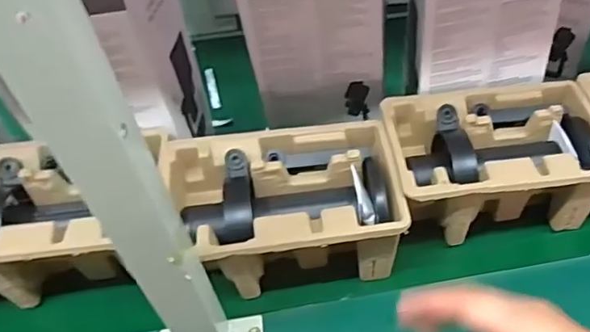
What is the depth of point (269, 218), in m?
0.50
